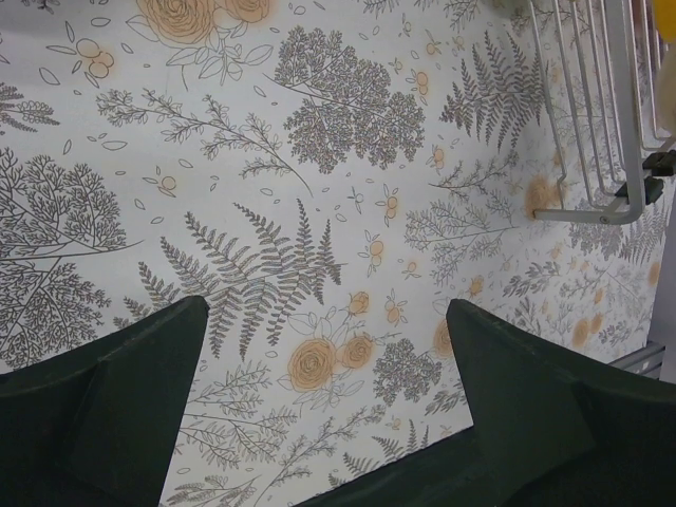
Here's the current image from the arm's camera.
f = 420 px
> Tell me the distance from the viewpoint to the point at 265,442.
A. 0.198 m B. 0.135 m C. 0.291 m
C.
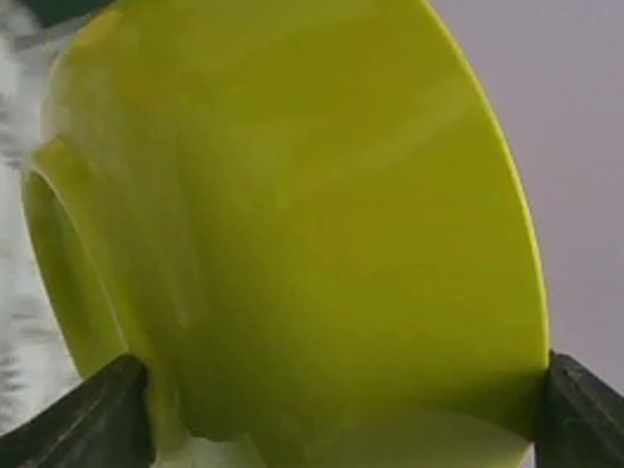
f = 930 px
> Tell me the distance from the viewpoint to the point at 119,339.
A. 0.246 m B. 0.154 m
B.
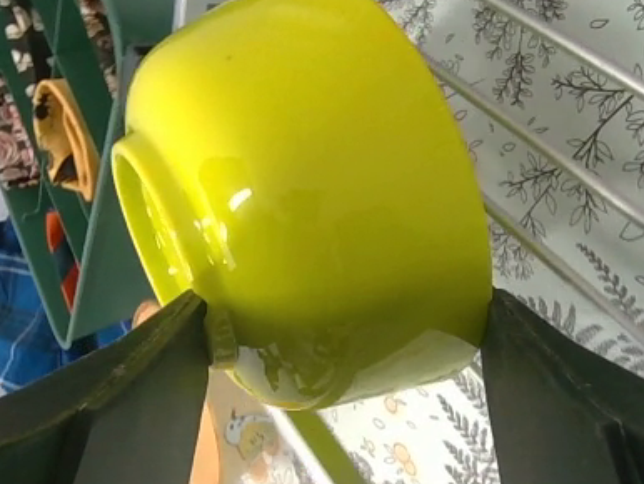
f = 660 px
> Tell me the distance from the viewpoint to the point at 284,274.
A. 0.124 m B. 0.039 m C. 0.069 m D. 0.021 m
A.
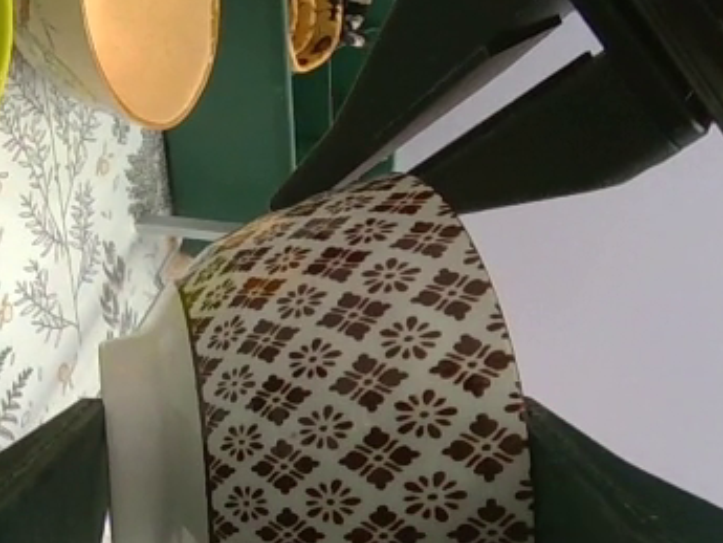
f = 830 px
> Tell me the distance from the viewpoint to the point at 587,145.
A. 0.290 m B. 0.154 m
B.
